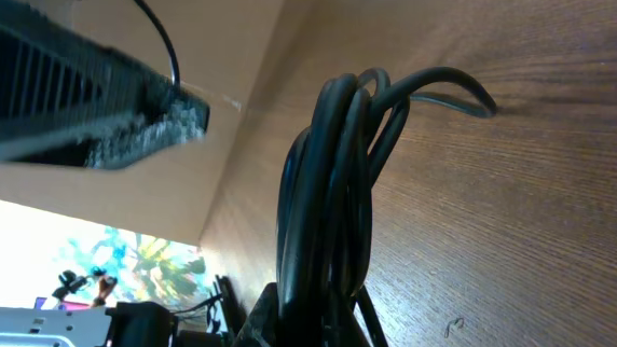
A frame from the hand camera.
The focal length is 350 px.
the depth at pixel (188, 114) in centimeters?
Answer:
about 16.6 cm
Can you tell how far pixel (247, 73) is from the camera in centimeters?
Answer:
about 93.1 cm
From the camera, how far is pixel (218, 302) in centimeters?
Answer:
about 52.9 cm
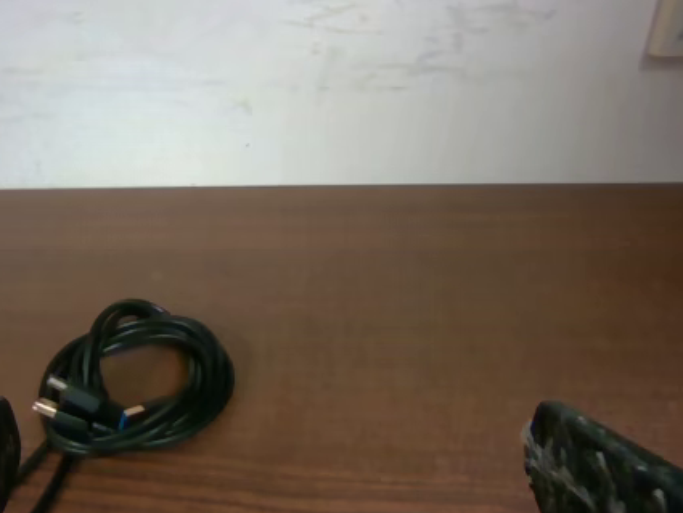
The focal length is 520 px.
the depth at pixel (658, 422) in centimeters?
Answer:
about 33.4 cm
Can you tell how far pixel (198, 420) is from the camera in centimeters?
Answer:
about 30.0 cm
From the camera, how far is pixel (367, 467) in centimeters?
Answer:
about 29.5 cm
